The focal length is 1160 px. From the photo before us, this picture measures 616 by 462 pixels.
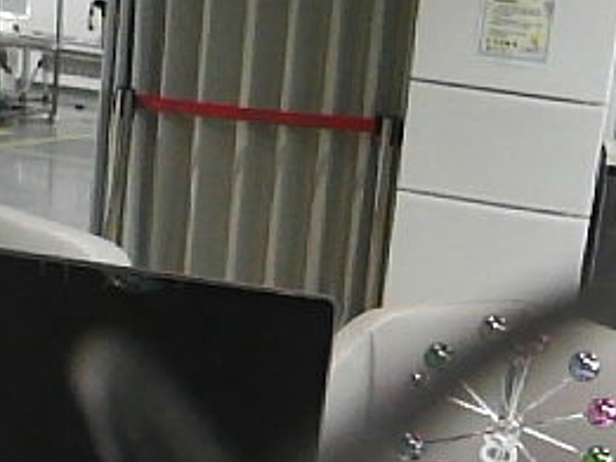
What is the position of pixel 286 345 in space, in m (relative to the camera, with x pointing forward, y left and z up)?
(0.885, 0.016, -0.087)

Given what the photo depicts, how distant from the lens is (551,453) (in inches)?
34.21

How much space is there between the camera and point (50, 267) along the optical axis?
3.014 ft

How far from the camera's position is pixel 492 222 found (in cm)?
332.9

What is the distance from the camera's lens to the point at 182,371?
0.899 metres

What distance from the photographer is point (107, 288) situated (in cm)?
91.0

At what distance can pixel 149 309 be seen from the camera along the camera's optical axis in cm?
90.4

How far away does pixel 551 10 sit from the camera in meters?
3.202

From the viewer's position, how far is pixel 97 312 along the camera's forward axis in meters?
0.911

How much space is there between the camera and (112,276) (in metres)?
0.910
